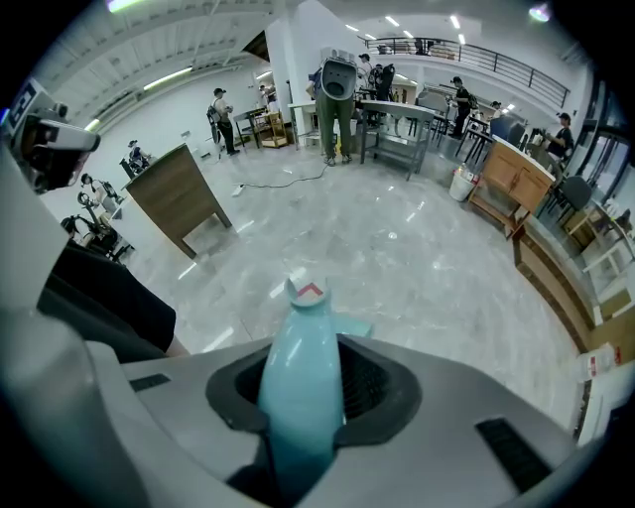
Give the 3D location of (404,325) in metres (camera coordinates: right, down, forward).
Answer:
(0.438, 0.322, 0.657)

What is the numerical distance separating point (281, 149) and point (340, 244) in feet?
8.848

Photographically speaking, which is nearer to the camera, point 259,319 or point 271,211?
point 259,319

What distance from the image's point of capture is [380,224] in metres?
1.056

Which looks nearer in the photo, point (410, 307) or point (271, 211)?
point (410, 307)

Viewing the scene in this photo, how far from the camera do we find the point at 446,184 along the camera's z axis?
133.5cm

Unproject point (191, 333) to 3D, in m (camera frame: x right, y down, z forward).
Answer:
(-0.775, 0.449, 0.719)

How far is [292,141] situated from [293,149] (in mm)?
481

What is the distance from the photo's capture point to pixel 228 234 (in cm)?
116.8

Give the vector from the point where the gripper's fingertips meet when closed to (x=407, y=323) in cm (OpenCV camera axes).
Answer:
(46.4, 26.2, 55.3)

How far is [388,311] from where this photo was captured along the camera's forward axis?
71.0cm

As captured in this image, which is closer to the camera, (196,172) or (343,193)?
(196,172)

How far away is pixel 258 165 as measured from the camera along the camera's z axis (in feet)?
6.831

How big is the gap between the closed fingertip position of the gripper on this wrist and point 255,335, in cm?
75.2

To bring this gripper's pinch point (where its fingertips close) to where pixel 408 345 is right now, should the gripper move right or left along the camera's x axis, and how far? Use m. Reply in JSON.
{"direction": "right", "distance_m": 0.446}

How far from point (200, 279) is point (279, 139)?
2957mm

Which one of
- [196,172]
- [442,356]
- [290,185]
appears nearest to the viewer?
[442,356]

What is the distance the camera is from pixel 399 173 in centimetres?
153.5

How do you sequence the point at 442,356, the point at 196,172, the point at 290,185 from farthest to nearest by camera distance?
the point at 290,185 > the point at 196,172 > the point at 442,356

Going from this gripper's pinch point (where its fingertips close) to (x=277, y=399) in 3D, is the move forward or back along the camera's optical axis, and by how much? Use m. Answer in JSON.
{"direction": "back", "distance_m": 0.045}

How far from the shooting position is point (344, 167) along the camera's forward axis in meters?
1.687

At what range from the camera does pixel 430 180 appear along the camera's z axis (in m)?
1.438

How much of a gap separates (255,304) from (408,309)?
838 millimetres

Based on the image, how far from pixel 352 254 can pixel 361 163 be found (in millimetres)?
1540

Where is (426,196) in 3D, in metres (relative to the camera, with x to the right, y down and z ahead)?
(1.090, -0.646, 1.234)

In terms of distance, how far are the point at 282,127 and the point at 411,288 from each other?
355.3 centimetres

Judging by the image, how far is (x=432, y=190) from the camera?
1309 mm
